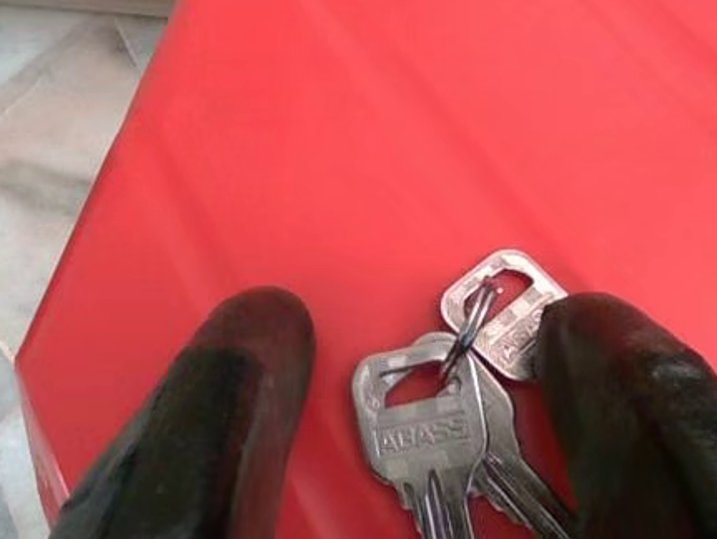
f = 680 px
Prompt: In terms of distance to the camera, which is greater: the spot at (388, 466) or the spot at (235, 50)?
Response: Farther: the spot at (235, 50)

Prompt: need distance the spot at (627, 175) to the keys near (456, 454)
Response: I'd say 2.2 inches.

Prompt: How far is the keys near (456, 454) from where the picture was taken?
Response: 4.0 inches or so.

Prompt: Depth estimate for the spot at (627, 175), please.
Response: I'd estimate 4.6 inches.

